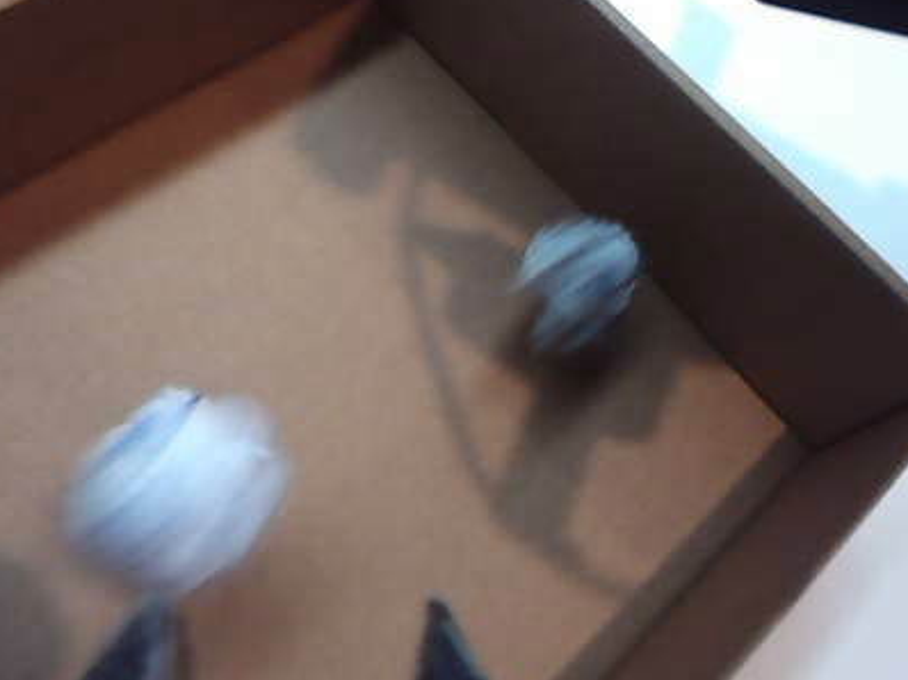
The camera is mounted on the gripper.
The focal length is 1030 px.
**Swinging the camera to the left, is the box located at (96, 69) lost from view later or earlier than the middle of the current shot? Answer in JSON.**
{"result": "later"}

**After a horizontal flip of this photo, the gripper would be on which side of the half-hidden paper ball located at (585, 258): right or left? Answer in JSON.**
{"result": "right"}

